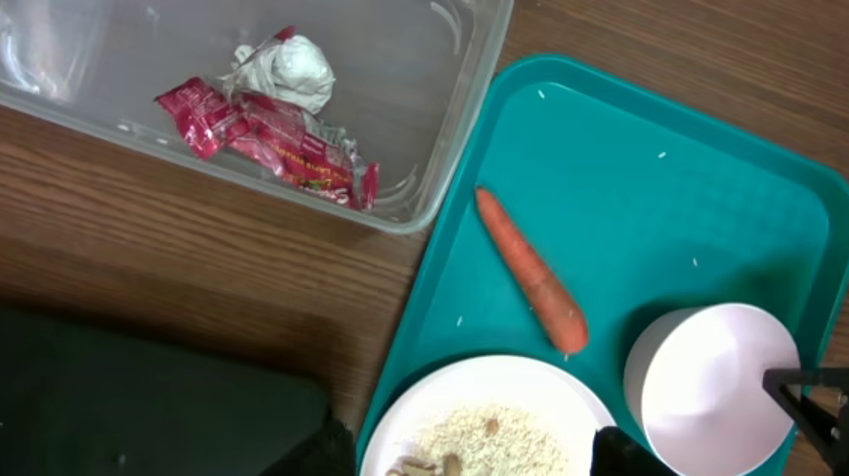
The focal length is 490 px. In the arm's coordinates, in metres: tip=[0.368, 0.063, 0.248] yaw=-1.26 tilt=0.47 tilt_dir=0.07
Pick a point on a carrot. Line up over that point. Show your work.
Carrot: at (558, 314)
Spot straight below the gripper: (428, 320)
Error right in the image ≈ 0.086 m
Error up in the image ≈ 0.007 m
Image right, in the arm's axes = (cos(yaw), sin(yaw)) = (cos(-1.26), sin(-1.26)) = (0.306, -0.952)
Image up, in the arm's axes = (-sin(yaw), cos(yaw)) = (0.952, 0.306)
Move = error right × image right + error up × image up = 0.086 × (0.306, -0.952) + 0.007 × (0.952, 0.306) = (0.033, -0.080) m
Target = tip + move = (0.368, 0.063) + (0.033, -0.080) = (0.401, -0.017) m
Length of the move = √(0.033² + (-0.080)²) = 0.087 m
Already lined up (within 0.02 m)? 0.087 ≥ 0.02, so no
